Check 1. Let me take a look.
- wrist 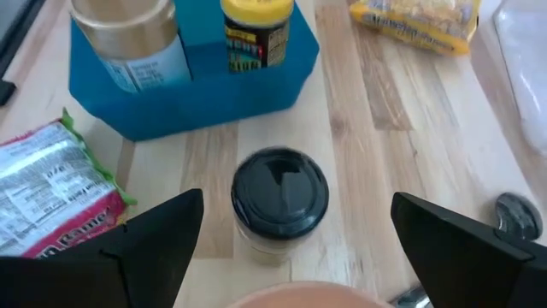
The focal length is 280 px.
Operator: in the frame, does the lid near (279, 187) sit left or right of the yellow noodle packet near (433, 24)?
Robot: left
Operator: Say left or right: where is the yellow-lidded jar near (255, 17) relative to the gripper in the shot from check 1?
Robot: left
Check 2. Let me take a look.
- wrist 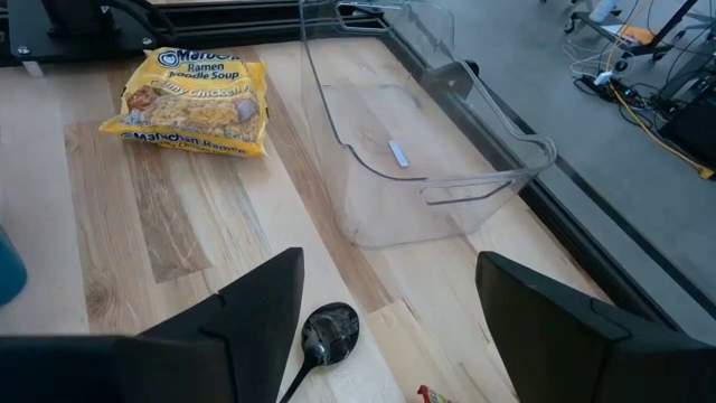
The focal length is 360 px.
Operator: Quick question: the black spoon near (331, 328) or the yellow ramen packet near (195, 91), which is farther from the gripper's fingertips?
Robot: yellow ramen packet
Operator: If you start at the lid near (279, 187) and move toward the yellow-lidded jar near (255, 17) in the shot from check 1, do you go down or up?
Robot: up
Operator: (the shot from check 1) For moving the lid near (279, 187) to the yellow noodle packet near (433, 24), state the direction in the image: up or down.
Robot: up
